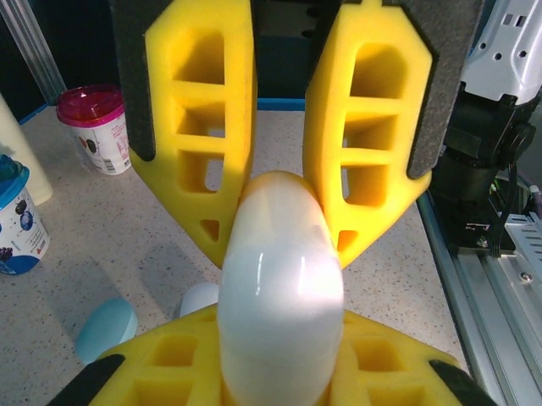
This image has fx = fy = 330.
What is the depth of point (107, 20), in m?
0.642
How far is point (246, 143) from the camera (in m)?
0.071
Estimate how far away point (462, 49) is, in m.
0.063
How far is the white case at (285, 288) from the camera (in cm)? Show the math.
Real span ≈ 2.0 cm
Opposite edges: (219, 288), (343, 288)
Apparent span = 343 − 219 = 124 px
Depth = focal length × real span / apparent span = 330 × 2.0 / 124 = 5.3 cm
